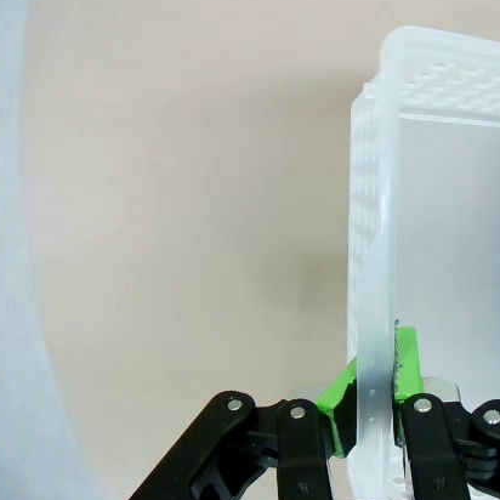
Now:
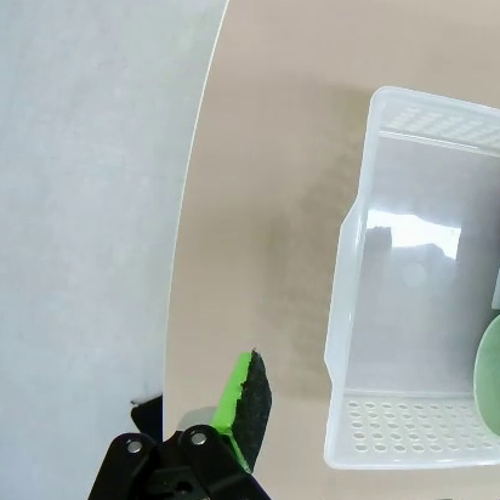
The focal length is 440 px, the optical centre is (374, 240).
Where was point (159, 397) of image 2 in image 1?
hidden
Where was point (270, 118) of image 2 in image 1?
[58, 124]
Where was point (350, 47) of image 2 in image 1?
[100, 42]
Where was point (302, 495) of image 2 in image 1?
hidden
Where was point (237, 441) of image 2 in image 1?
on the gripper
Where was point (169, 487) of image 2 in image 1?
on the gripper
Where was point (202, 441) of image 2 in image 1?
on the gripper
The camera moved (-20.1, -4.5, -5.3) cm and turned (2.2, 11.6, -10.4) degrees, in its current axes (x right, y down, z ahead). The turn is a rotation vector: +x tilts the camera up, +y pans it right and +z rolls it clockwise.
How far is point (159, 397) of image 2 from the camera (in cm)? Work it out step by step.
In image 1: hidden, so can't triangulate
Estimated depth: about 113.7 cm
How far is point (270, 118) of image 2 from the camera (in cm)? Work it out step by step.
In image 1: (58, 124)
Lens distortion: too large to triangulate
Estimated depth: about 26.8 cm
